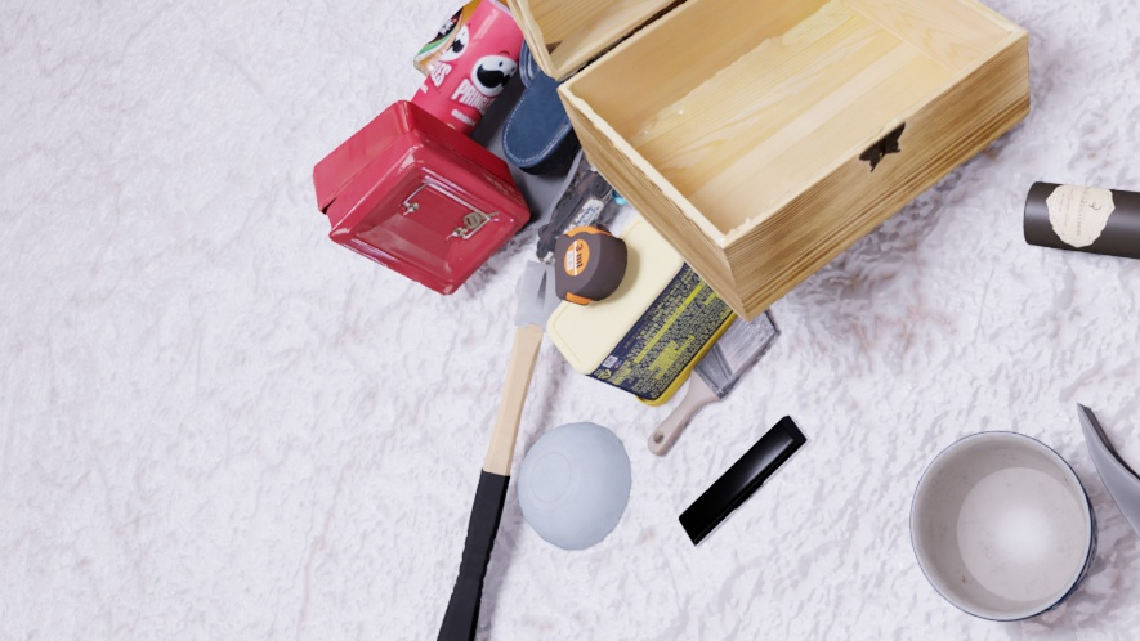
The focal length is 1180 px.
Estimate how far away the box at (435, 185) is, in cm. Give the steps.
Edge pixels: (355, 133), (480, 266)
Actual size ≈ 16.8 cm
Size in the image = √((480 - 355)² + (266 - 133)²) = 183 px
Distance = focal length · actual size / size in the image = 1180 · 16.8 / 183 = 108.3 cm
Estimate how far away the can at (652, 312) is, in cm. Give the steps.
Edge pixels: (680, 256), (578, 372)
Actual size ≈ 12.5 cm
Size in the image = √((680 - 578)² + (372 - 256)²) = 154 px
Distance = focal length · actual size / size in the image = 1180 · 12.5 / 154 = 95.8 cm
